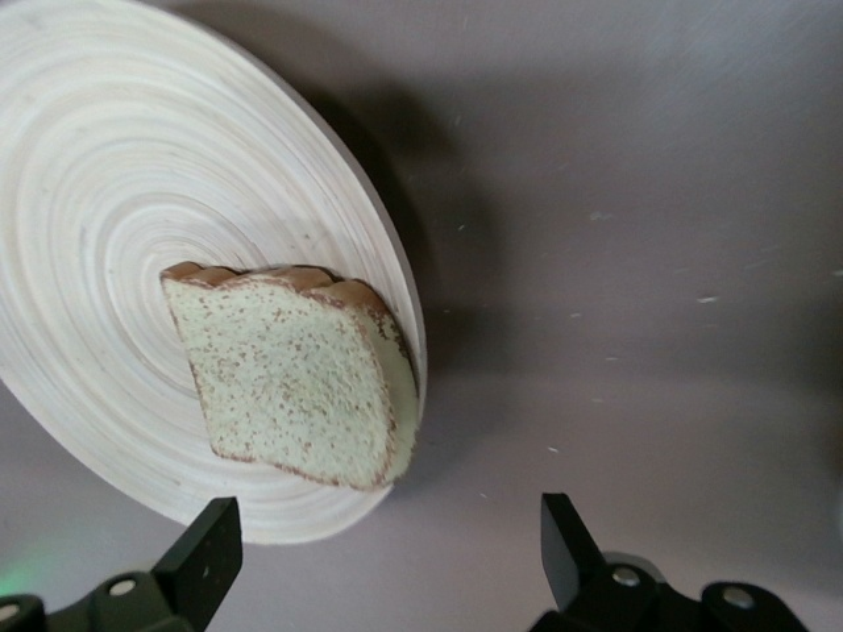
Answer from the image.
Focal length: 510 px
Prompt: What direction, left or right, puts the gripper in line with the slice?
Response: left

Prompt: what correction lines the end effector up with the plate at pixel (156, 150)? horizontal and vertical
I need it in m. Digits only. Positive means left and up.
Response: 0.12, 0.13

Prompt: Self-check: in my camera frame, up or down to aim at the slice?
Response: up

